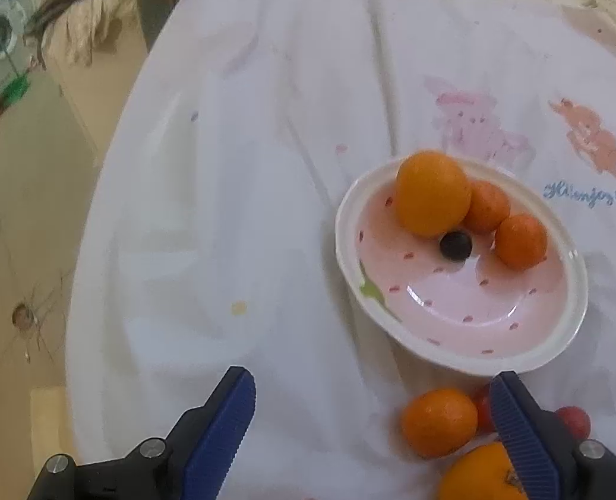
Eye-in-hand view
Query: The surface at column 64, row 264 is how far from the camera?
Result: 87.3cm
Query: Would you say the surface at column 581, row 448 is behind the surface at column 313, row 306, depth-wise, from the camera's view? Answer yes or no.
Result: no
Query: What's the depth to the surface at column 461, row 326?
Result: 23.0cm
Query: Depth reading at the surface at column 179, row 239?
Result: 24.3cm
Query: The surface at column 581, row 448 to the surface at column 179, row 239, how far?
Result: 24.5cm
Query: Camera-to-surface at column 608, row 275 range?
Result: 23.5cm
